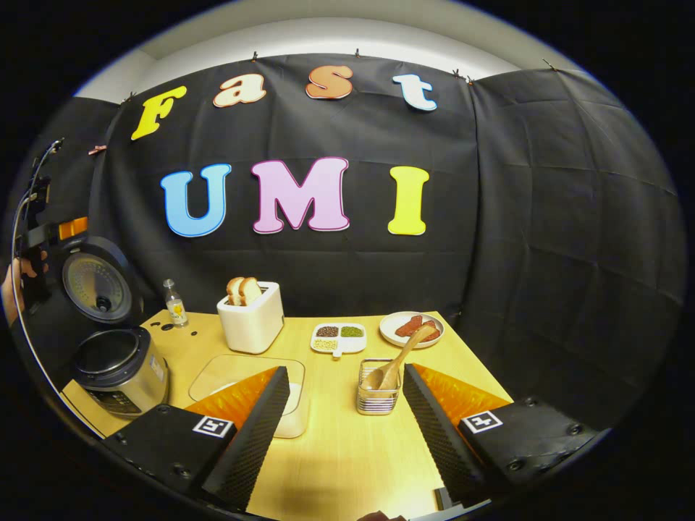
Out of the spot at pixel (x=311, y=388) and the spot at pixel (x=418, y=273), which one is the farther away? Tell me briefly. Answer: The spot at pixel (x=418, y=273).
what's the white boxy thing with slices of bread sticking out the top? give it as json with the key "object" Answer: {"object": "toaster"}
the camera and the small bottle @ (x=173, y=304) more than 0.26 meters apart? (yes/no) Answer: yes
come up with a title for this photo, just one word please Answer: breakfast
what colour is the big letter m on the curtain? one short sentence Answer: the letter m is a light pinkish purple.
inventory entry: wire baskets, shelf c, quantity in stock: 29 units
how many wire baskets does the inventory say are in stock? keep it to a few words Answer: 29 units
